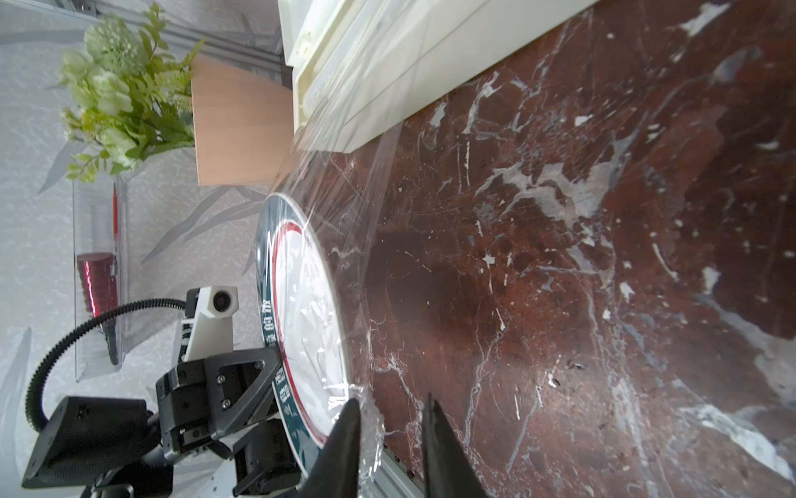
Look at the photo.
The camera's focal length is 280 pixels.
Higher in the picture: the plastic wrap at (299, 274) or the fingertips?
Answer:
The plastic wrap at (299, 274) is higher in the picture.
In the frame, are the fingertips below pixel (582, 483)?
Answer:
No.
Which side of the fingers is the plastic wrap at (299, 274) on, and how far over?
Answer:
About 6.4 cm left, I think.
